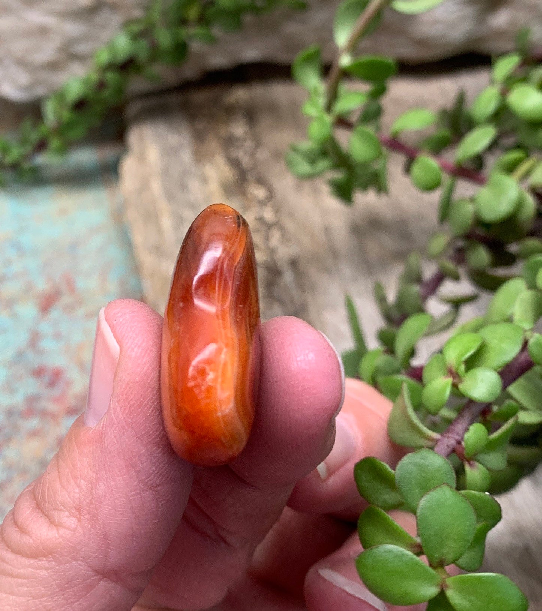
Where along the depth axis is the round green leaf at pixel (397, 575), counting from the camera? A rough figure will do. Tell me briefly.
Maybe 5 inches.
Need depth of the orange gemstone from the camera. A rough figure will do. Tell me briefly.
Depth: 5 inches.
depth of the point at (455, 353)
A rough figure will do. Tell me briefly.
That's 5 inches.
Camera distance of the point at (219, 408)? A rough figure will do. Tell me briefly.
About 4 inches.
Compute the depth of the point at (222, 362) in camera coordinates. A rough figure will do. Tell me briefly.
Approximately 5 inches.
